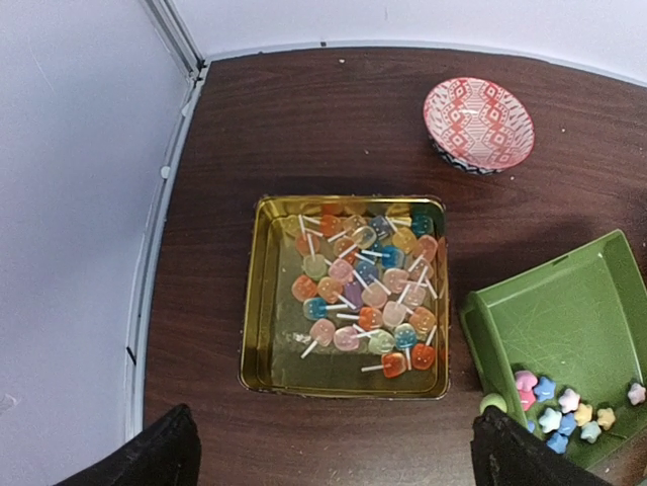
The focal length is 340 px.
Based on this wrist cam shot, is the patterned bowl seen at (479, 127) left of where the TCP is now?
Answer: No.
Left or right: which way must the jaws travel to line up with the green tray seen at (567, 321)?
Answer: Right.
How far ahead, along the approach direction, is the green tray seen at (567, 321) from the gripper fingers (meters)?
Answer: Around 0.170 meters.
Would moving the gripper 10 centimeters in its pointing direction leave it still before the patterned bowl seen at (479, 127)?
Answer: Yes.
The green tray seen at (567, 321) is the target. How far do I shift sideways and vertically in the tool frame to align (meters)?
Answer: Right 0.236 meters, down 0.094 meters.
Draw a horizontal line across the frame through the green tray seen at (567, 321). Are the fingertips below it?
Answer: Yes.
